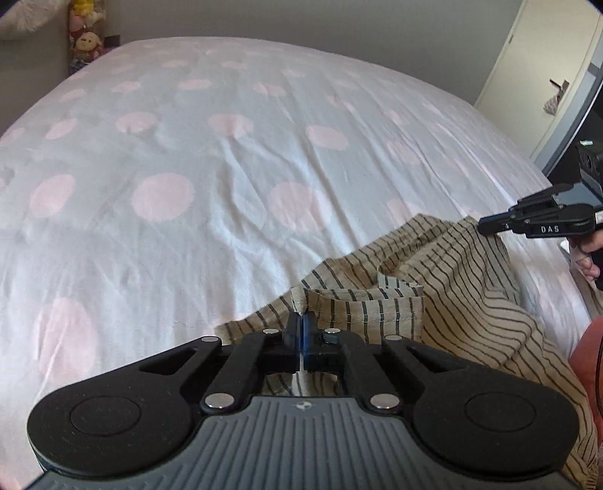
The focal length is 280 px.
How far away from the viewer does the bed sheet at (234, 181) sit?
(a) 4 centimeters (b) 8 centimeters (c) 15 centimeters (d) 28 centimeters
d
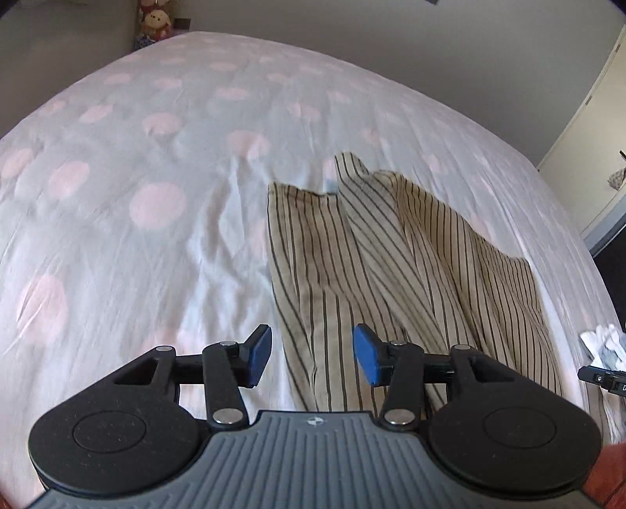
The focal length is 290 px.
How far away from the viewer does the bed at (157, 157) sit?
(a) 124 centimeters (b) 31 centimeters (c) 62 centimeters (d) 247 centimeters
b
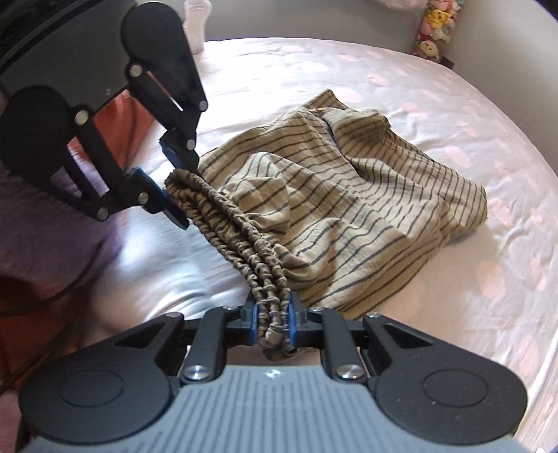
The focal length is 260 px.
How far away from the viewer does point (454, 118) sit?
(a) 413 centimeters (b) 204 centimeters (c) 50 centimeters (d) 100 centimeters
c
